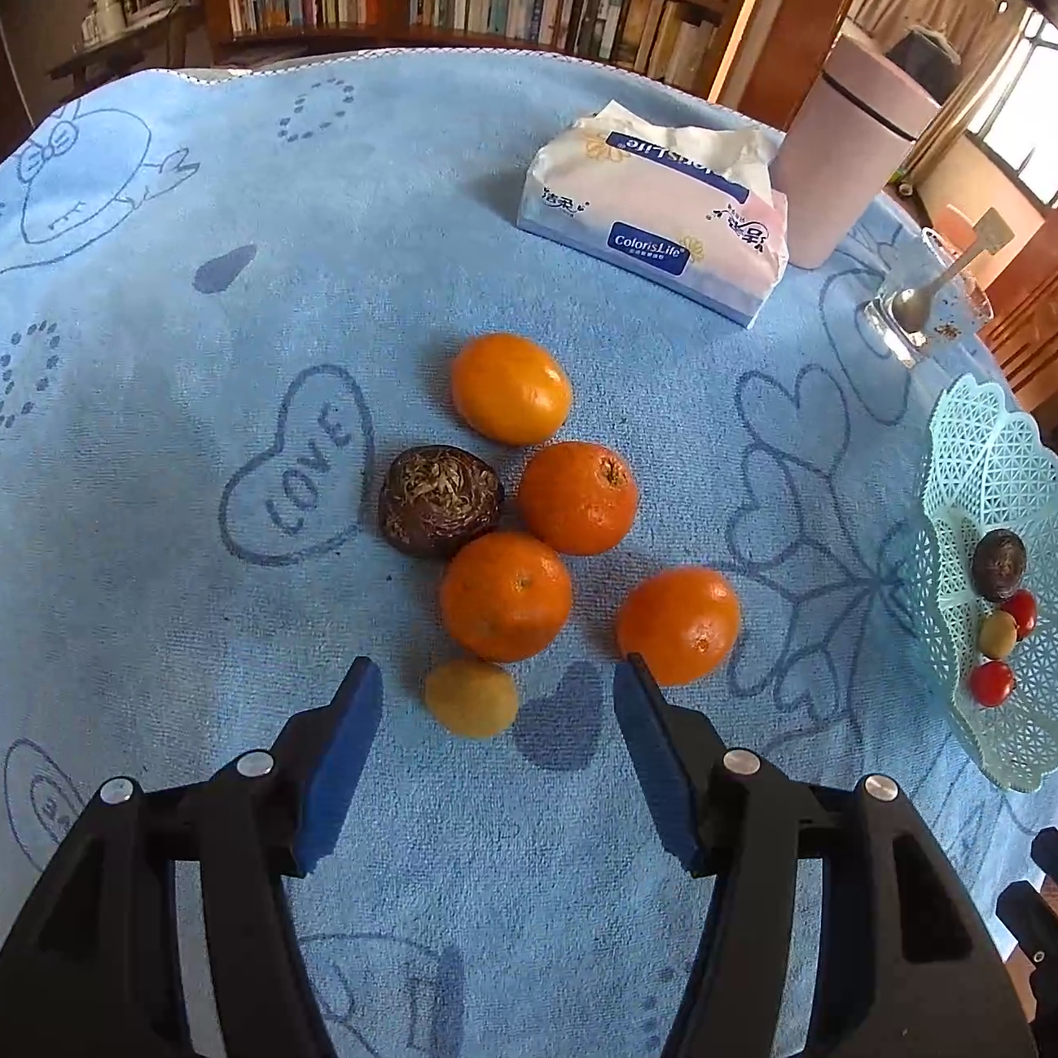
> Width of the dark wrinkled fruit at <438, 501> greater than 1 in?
yes
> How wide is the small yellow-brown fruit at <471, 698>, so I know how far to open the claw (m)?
~0.029 m
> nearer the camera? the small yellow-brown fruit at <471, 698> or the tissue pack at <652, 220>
the small yellow-brown fruit
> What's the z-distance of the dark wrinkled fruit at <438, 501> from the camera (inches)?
~6.1 in
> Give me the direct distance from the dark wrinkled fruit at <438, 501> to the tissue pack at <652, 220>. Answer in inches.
~6.2 in
